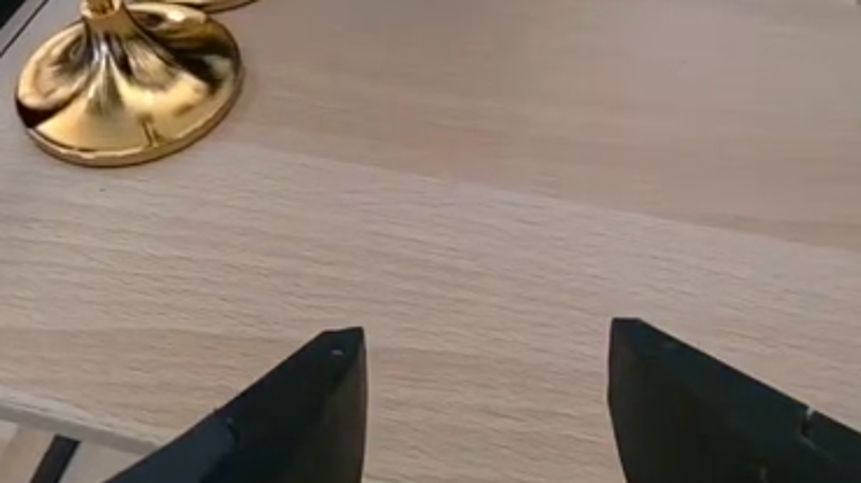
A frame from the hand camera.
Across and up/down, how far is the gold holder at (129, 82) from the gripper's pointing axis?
Left: 3.7 inches and up: 0.8 inches.
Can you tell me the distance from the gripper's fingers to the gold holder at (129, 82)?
Around 6.0 inches.
